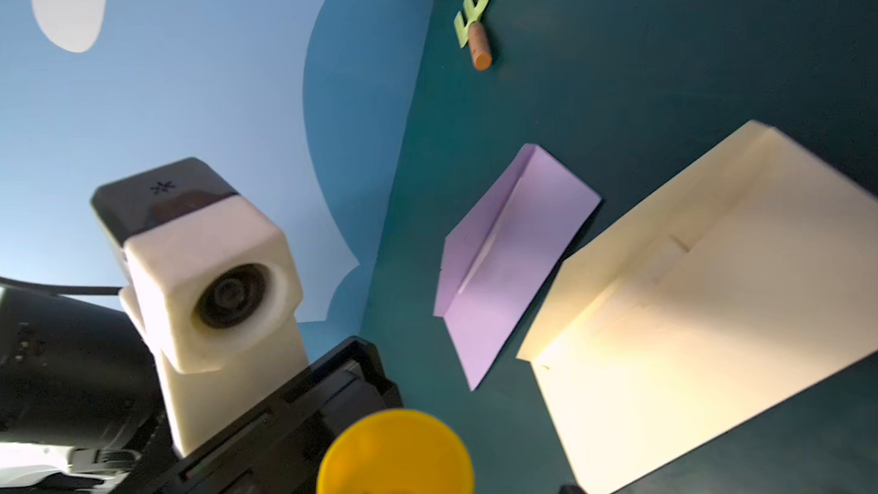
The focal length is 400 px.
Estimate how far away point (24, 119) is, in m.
0.585
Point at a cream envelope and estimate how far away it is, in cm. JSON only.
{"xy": [760, 275], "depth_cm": 21.8}
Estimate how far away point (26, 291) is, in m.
0.152
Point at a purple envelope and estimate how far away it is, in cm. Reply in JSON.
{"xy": [506, 244], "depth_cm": 42.4}
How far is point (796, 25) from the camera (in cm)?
22.4
